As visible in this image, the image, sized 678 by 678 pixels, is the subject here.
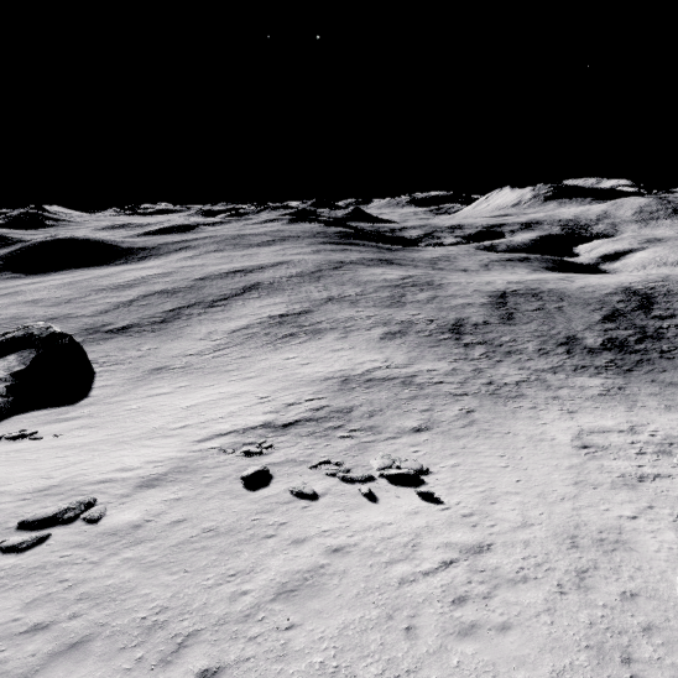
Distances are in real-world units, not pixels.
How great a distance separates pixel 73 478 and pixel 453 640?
15287mm

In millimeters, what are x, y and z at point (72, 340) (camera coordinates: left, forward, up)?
(25577, 39679, -250)

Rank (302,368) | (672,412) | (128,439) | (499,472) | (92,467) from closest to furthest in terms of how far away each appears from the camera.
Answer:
(499,472) → (92,467) → (128,439) → (672,412) → (302,368)

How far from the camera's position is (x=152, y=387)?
111ft

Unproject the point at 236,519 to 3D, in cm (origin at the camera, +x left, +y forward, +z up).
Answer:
(321, 1264, -574)

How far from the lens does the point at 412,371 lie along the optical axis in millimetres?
31160

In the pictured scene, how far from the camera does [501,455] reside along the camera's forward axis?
1754 cm

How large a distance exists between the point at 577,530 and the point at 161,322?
5870 centimetres

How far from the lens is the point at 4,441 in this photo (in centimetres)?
2287

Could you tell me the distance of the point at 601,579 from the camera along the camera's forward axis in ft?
30.3

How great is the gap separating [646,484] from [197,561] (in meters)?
16.3

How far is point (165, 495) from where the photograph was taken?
47.3ft

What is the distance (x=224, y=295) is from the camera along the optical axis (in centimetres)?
7069

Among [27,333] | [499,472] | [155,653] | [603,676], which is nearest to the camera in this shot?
[603,676]

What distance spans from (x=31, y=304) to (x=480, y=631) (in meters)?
91.8

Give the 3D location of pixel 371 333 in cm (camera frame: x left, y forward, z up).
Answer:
(-378, 4417, 56)

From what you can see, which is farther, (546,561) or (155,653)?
(546,561)

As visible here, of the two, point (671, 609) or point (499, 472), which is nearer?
point (671, 609)

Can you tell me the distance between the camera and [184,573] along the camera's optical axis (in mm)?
10109

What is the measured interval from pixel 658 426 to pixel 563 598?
19.1m

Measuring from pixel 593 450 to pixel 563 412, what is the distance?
19.1 feet

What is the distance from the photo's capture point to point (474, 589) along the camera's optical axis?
906 centimetres

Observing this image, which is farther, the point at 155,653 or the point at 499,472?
the point at 499,472
